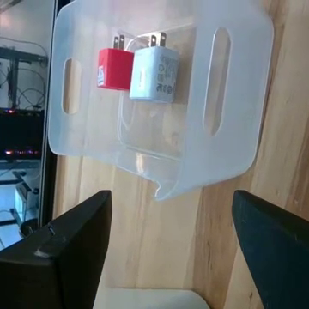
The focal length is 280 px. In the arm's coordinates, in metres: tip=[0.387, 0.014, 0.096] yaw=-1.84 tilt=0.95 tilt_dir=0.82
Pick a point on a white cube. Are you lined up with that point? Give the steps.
White cube: pixel (153, 73)
Where the gripper would land if lowered straight down: (298, 191)
Error right in the picture ≈ -0.100 m
Error up in the picture ≈ 0.094 m
Picture right, in the arm's axes = (cos(yaw), sin(yaw)) = (cos(-1.84), sin(-1.84)) = (-0.266, -0.964)
Picture up, in the arm's axes = (-sin(yaw), cos(yaw)) = (0.964, -0.266)
Move = error right × picture right + error up × picture up = -0.100 × (-0.266, -0.964) + 0.094 × (0.964, -0.266) = (0.117, 0.071) m
Target = tip + move = (0.387, 0.014) + (0.117, 0.071) = (0.504, 0.085) m
Distance to move = √(0.117² + 0.071²) = 0.137 m
Lined up (within 0.02 m)? 0.137 ≥ 0.02, so no
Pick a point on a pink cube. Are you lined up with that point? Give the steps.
Pink cube: pixel (114, 68)
Where the gripper would land if lowered straight down: (298, 191)
Error right in the picture ≈ -0.163 m
Error up in the picture ≈ 0.116 m
Picture right, in the arm's axes = (cos(yaw), sin(yaw)) = (cos(-1.84), sin(-1.84)) = (-0.266, -0.964)
Picture up, in the arm's axes = (-sin(yaw), cos(yaw)) = (0.964, -0.266)
Move = error right × picture right + error up × picture up = -0.163 × (-0.266, -0.964) + 0.116 × (0.964, -0.266) = (0.155, 0.126) m
Target = tip + move = (0.387, 0.014) + (0.155, 0.126) = (0.542, 0.140) m
Distance to move = √(0.155² + 0.126²) = 0.200 m
Lined up (within 0.02 m)? 0.200 ≥ 0.02, so no
